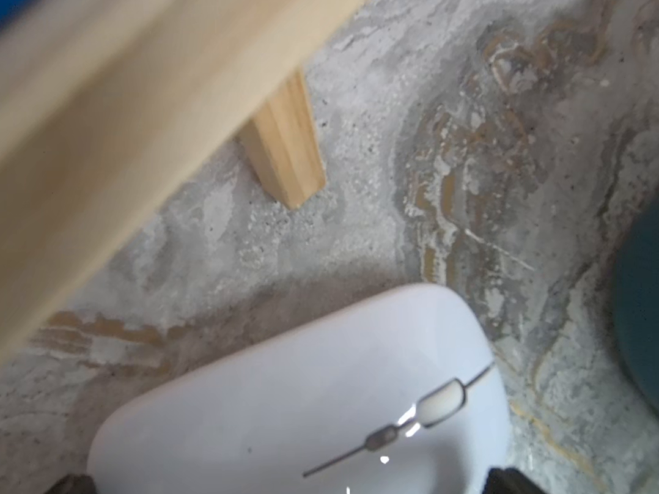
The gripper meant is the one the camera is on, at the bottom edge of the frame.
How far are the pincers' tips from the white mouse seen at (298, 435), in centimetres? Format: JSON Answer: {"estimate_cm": 1.3}
